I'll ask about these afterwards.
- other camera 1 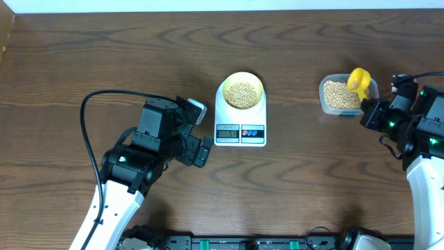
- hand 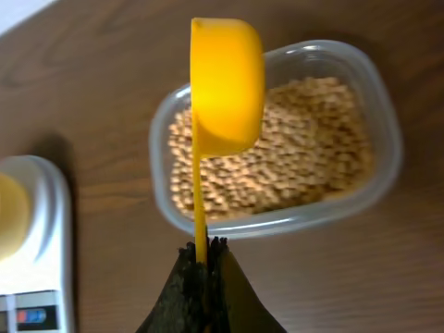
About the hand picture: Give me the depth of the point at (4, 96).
43.7 cm
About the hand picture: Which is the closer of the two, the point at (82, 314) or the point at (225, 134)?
the point at (225, 134)
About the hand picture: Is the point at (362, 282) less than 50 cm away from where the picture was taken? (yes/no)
yes
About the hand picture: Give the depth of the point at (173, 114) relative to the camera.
23.6 cm
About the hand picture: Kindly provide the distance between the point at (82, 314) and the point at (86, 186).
13.6 cm
